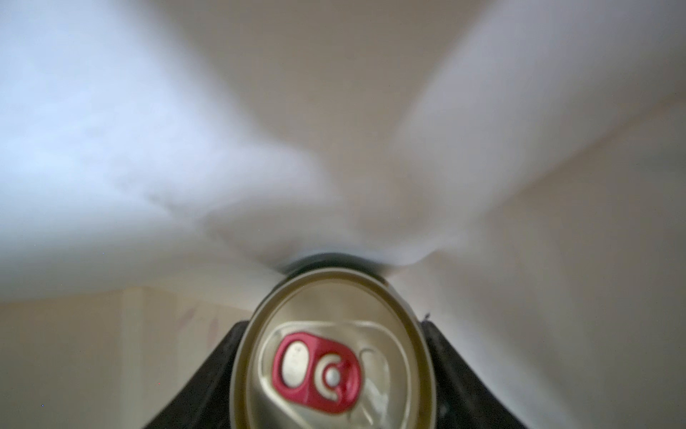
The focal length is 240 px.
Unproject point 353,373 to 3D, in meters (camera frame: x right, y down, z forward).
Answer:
(0.005, 0.050, 0.075)

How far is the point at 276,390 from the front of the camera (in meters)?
0.073

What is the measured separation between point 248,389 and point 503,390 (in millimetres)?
170

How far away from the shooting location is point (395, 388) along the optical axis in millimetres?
75

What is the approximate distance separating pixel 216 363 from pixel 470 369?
3.11 inches

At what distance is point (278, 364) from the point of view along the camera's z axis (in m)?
0.074

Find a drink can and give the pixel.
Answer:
[334,304]

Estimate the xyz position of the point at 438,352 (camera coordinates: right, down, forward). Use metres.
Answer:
(0.037, 0.051, 0.086)

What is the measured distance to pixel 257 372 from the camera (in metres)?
0.074

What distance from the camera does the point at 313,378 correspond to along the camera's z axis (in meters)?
0.074

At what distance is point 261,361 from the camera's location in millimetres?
75

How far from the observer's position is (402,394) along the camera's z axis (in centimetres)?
7.4

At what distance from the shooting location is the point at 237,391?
7.3 cm

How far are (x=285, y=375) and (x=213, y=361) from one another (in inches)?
0.88
